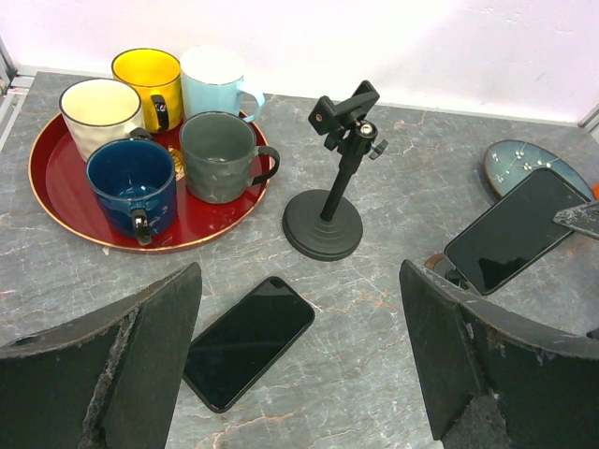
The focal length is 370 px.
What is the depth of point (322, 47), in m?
0.632
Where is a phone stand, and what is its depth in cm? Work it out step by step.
Pixel: (323, 228)
Endpoints: (314, 258), (360, 83)
Size in the image = √((360 - 314)² + (258 - 83)²) = 181 px
Real size ≈ 21.4 cm
Distance from the camera = focal length · real size / size in the image = 370 · 21.4 / 181 = 43.7 cm
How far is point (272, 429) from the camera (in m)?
0.357
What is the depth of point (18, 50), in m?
0.572
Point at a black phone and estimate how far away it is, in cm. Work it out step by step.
Pixel: (229, 355)
Endpoints: (194, 391), (293, 290)
Size in the image = √((293 - 194)² + (391 - 290)²) = 141 px
Real size ≈ 15.0 cm
Distance from the camera = focal length · real size / size in the image = 370 · 15.0 / 141 = 39.4 cm
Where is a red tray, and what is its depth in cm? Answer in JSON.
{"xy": [63, 192], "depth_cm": 45.2}
